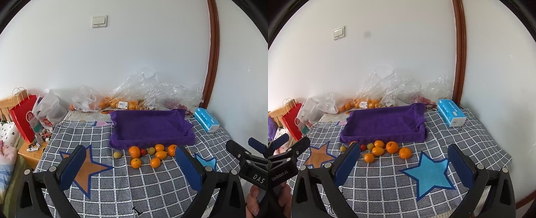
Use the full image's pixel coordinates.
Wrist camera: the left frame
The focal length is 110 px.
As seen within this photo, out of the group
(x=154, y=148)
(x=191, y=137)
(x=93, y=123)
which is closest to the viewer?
(x=154, y=148)

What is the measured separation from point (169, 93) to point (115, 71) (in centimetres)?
32.7

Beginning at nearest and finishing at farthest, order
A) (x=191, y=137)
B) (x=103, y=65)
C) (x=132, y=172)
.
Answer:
(x=132, y=172) → (x=191, y=137) → (x=103, y=65)

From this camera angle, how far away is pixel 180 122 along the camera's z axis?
48.4 cm

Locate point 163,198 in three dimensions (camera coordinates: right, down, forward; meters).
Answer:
(0.082, 0.234, 0.200)

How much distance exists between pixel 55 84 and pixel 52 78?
0.163 feet

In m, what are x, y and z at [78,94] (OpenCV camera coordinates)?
(-0.255, -0.067, 0.440)

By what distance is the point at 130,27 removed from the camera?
47.5 cm

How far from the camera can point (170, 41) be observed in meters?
0.535

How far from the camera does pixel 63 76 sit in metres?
0.552

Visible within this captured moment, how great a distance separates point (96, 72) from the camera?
22.86 inches

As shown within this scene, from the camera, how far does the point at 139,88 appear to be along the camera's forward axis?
1.973 ft

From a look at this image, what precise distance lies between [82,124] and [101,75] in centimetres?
31.2

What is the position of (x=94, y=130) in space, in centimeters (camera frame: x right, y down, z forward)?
(-16.5, 9.1, 41.9)

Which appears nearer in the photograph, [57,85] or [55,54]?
[55,54]

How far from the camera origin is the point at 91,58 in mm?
536

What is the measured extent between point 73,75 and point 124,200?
0.675m

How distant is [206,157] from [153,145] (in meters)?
0.228

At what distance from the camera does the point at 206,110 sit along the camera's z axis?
20.69 inches

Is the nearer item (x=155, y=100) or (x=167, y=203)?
(x=167, y=203)

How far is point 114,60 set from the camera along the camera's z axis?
1.843 ft

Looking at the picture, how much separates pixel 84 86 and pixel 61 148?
0.288 metres

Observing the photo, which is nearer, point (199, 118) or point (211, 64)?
point (199, 118)
